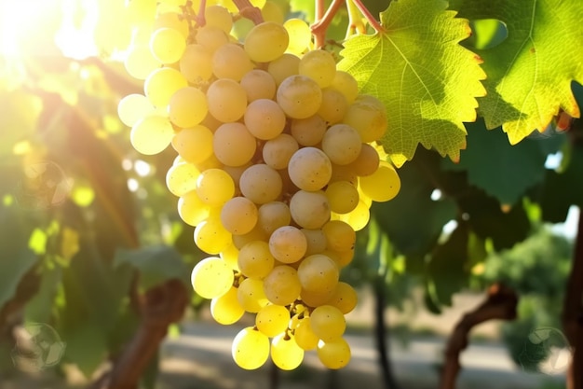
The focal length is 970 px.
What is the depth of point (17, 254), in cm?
88.8
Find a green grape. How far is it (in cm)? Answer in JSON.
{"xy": [367, 118], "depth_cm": 41.7}
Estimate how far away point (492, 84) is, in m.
0.451
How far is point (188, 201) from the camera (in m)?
0.433
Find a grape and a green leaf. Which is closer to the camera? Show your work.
Grape: pixel (266, 42), depth ≈ 41.7 cm
Green leaf: pixel (503, 161), depth ≈ 71.8 cm
Depths: 41.7 < 71.8
Closer: grape
